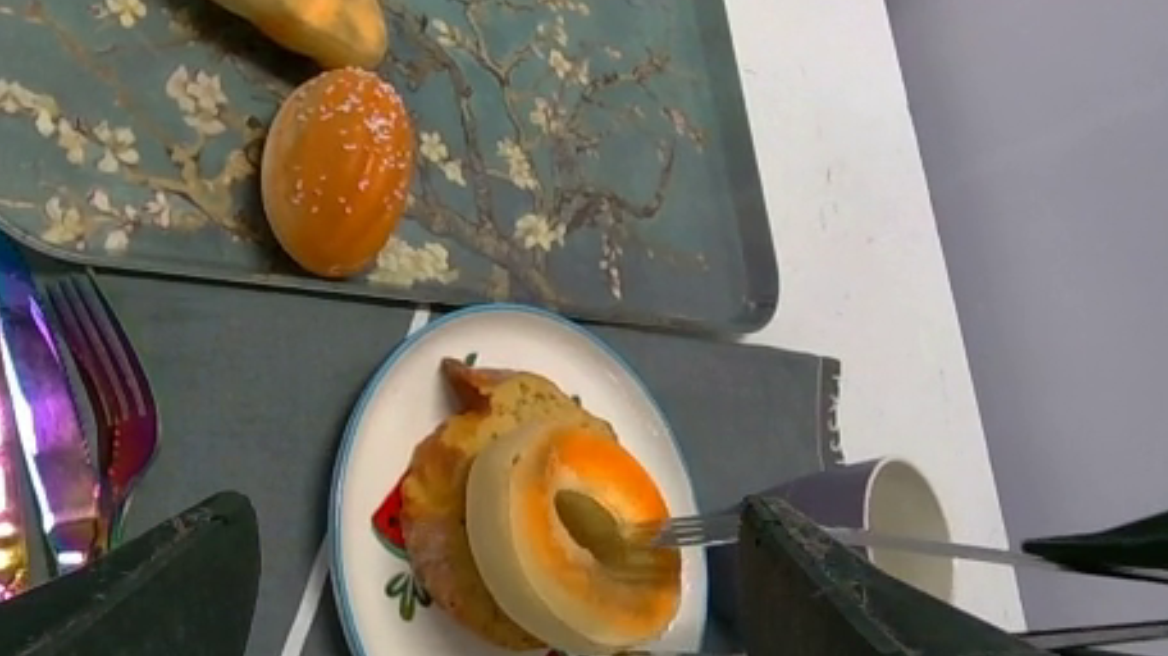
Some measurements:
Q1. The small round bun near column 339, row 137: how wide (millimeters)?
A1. 52

